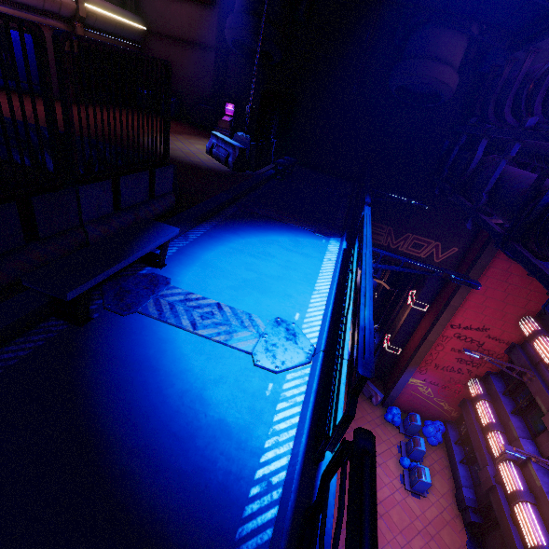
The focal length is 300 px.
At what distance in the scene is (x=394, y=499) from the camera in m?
14.8

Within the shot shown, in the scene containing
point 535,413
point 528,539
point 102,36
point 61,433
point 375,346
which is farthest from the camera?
point 375,346

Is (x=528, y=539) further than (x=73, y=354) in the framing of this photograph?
Yes

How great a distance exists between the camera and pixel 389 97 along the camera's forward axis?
46.8 ft

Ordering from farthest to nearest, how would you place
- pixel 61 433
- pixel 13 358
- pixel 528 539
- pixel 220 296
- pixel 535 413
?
pixel 535 413 → pixel 528 539 → pixel 220 296 → pixel 13 358 → pixel 61 433

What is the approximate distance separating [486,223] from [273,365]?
7311mm

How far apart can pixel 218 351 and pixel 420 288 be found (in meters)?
17.0

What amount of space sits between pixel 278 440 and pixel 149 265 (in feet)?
11.6

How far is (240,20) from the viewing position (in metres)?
12.1

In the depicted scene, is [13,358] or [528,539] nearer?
[13,358]

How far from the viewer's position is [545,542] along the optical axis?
33.5ft

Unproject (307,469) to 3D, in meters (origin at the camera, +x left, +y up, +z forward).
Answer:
(-0.30, -1.77, 2.66)

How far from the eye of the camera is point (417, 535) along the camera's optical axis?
13.6 meters

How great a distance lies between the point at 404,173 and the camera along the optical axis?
15.3m

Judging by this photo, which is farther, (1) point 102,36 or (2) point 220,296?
(1) point 102,36

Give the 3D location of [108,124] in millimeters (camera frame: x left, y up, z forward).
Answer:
(2582, 2335, 4767)

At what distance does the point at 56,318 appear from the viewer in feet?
12.2

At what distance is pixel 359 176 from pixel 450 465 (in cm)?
1740

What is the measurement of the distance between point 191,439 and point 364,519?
1990 mm

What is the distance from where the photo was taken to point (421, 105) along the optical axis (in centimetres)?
1407

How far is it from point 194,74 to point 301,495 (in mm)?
21844

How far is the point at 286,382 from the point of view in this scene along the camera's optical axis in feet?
11.9

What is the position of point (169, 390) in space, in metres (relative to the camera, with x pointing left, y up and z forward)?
(1.13, -1.25, 3.20)
